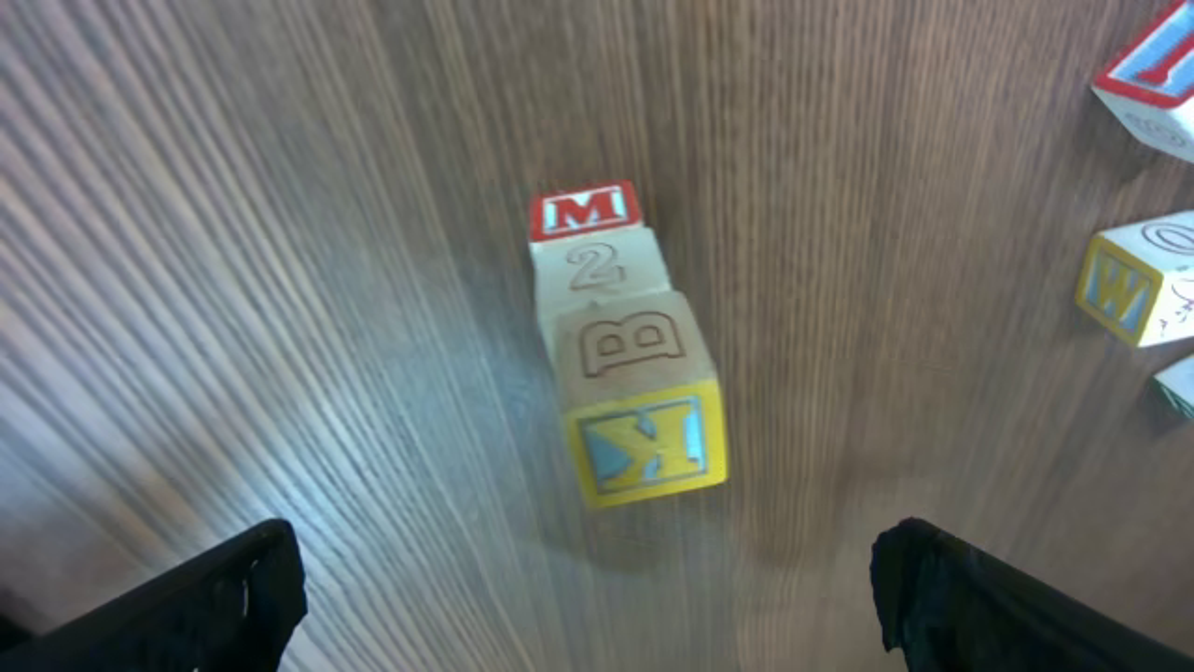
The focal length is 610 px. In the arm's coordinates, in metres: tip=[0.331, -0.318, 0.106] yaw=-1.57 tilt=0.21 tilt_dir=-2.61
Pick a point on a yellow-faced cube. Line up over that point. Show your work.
Yellow-faced cube: at (637, 374)
Spot straight below the gripper: (582, 441)
Error right in the image ~ 0.011 m
Error up in the image ~ 0.010 m
Image right, in the arm's axes = (cos(yaw), sin(yaw)) = (cos(-1.57), sin(-1.57)) = (0.001, -1.000)
Image up, in the arm's axes = (-sin(yaw), cos(yaw)) = (1.000, 0.001)
Move = error right * image right + error up * image up = 0.011 * (0.001, -1.000) + 0.010 * (1.000, 0.001) = (0.010, -0.011) m
Target = tip + move = (0.331, -0.318) + (0.010, -0.011) = (0.341, -0.329) m
Distance to move = sqrt(0.010**2 + (-0.011)**2) = 0.015 m
Lined up before moving (within 0.02 m)? 0.015 < 0.02, so yes
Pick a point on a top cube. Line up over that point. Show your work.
Top cube: at (599, 208)
Spot straight below the gripper: (582, 441)
Error right in the image ~ 0.011 m
Error up in the image ~ 0.012 m
Image right, in the arm's axes = (cos(yaw), sin(yaw)) = (cos(-1.57), sin(-1.57)) = (0.001, -1.000)
Image up, in the arm's axes = (-sin(yaw), cos(yaw)) = (1.000, 0.001)
Move = error right * image right + error up * image up = 0.011 * (0.001, -1.000) + 0.012 * (1.000, 0.001) = (0.012, -0.011) m
Target = tip + move = (0.331, -0.318) + (0.012, -0.011) = (0.343, -0.329) m
Distance to move = sqrt(0.012**2 + (-0.011)**2) = 0.016 m
Lined up before moving (within 0.02 m)? 0.016 < 0.02, so yes
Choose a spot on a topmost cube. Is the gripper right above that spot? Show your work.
Topmost cube: at (1146, 81)
Spot straight below the gripper: (582, 441)
Error right in the image ~ 0.156 m
Error up in the image ~ 0.044 m
Image right, in the arm's axes = (cos(yaw), sin(yaw)) = (cos(-1.57), sin(-1.57)) = (0.001, -1.000)
Image up, in the arm's axes = (-sin(yaw), cos(yaw)) = (1.000, 0.001)
Move = error right * image right + error up * image up = 0.156 * (0.001, -1.000) + 0.044 * (1.000, 0.001) = (0.044, -0.156) m
Target = tip + move = (0.331, -0.318) + (0.044, -0.156) = (0.375, -0.474) m
Distance to move = sqrt(0.044**2 + (-0.156)**2) = 0.162 m
Lined up (within 0.02 m)? 0.162 >= 0.02, so no
